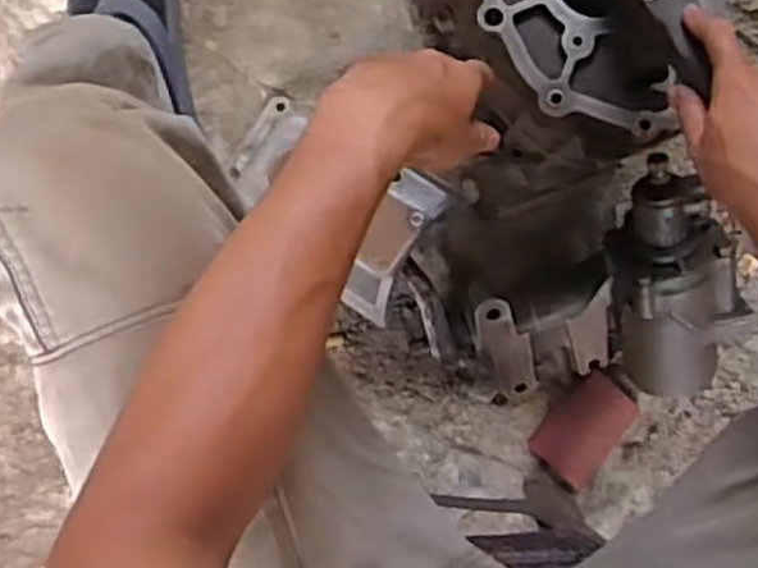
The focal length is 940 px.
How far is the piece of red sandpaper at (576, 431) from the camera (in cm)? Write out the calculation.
Endpoints: (620, 377), (550, 473)
Actual size ≈ 11.6 cm
Size in the image = √((620 - 550)² + (473 - 377)²) = 119 px
Distance from the camera = focal length × actual size / size in the image = 940 × 11.6 / 119 = 91.6 cm
